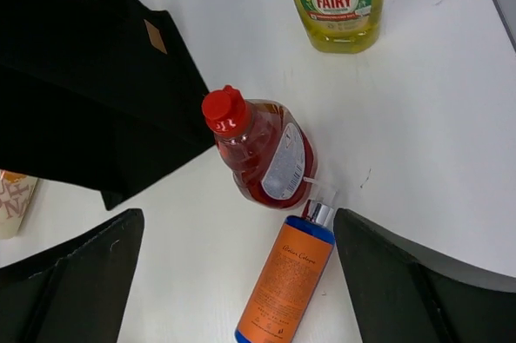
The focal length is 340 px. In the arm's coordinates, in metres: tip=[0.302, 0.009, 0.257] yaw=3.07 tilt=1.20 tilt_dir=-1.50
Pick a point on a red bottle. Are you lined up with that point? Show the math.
Red bottle: pixel (264, 153)
Where the gripper would land if it went straight down: (314, 250)
Error right in the image ~ -0.016 m
Error up in the image ~ 0.065 m
Image right, in the arm's axes = (cos(yaw), sin(yaw)) = (cos(3.07), sin(3.07)) = (-0.997, 0.072)
Image up, in the arm's axes = (-sin(yaw), cos(yaw)) = (-0.072, -0.997)
Move = error right * image right + error up * image up = -0.016 * (-0.997, 0.072) + 0.065 * (-0.072, -0.997) = (0.011, -0.066) m
Goal = tip + move = (0.302, 0.009) + (0.011, -0.066) = (0.313, -0.057) m
Length of the move = sqrt(0.011**2 + (-0.066)**2) = 0.067 m
Lined up (within 0.02 m)? 0.067 >= 0.02, so no
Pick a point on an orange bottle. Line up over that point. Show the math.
Orange bottle: pixel (289, 285)
Where the gripper would land if it went straight down: (314, 250)
Error right in the image ~ -0.026 m
Error up in the image ~ -0.032 m
Image right, in the arm's axes = (cos(yaw), sin(yaw)) = (cos(3.07), sin(3.07)) = (-0.997, 0.072)
Image up, in the arm's axes = (-sin(yaw), cos(yaw)) = (-0.072, -0.997)
Move = error right * image right + error up * image up = -0.026 * (-0.997, 0.072) + (-0.032) * (-0.072, -0.997) = (0.028, 0.030) m
Goal = tip + move = (0.302, 0.009) + (0.028, 0.030) = (0.330, 0.039) m
Length of the move = sqrt(0.028**2 + 0.030**2) = 0.041 m
Lined up before the move (within 0.02 m)? 0.041 >= 0.02, so no
